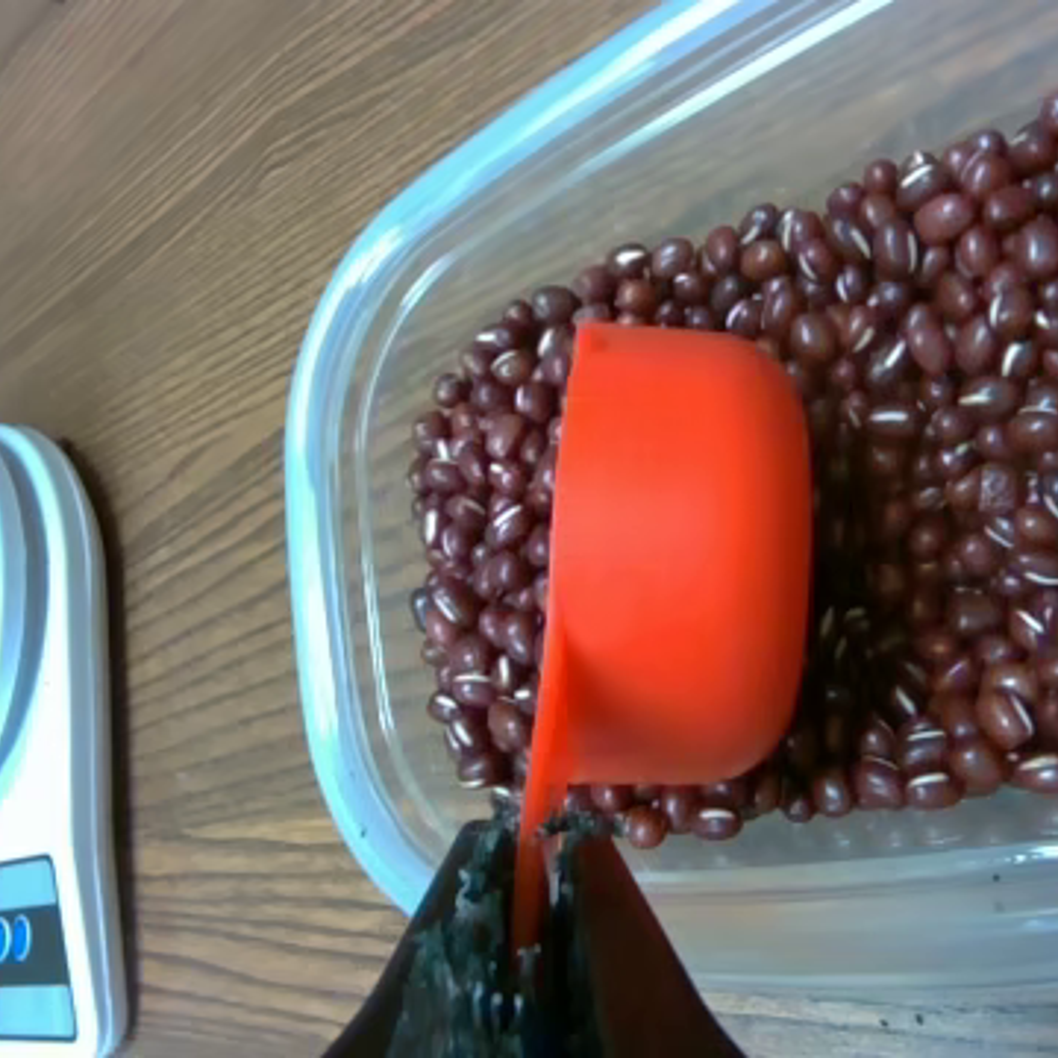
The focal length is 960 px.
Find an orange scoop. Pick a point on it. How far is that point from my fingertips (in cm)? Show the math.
Where the fingertips would meet: at (557, 874), depth ≈ 9.5 cm
Orange scoop: at (680, 459), depth ≈ 10.7 cm
Forward = object depth − fingertip depth = 10.7 − 9.5 = 1.2 cm
Right of the fingertips ≈ 1.4 cm
Down from the fingertips ≈ -4.2 cm
Total distance = √(forward² + right² + down²) = √(1.2² + 1.4² + (-4.2)²) = 4.6 cm
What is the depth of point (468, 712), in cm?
14.1
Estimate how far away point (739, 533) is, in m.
0.11
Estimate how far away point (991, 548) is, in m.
0.13
